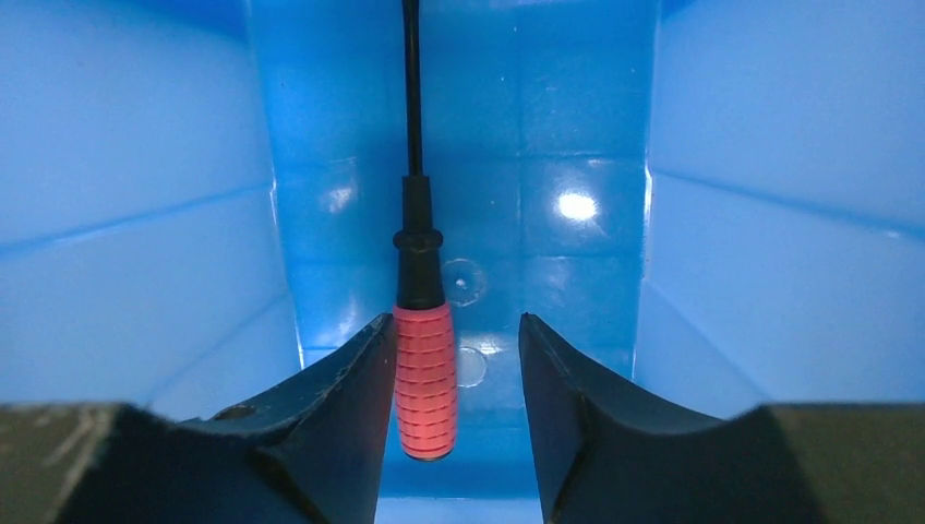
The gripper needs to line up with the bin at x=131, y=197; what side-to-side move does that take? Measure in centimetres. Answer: left by 6.8
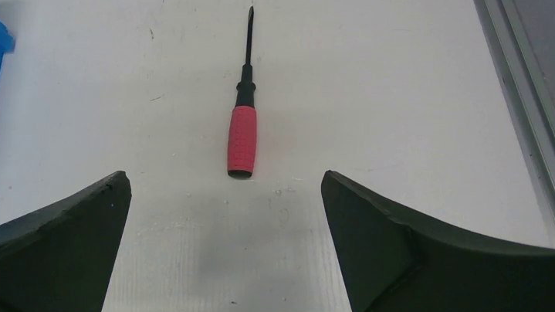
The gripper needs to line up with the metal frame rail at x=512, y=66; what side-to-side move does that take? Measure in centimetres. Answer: right by 24.2
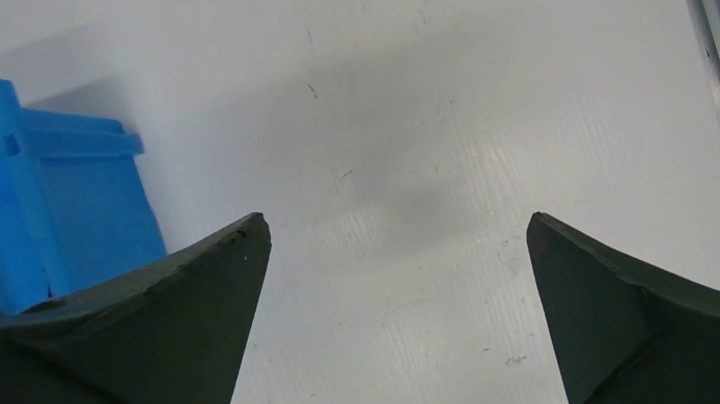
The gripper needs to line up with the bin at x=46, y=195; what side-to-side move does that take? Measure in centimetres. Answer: left by 19.2
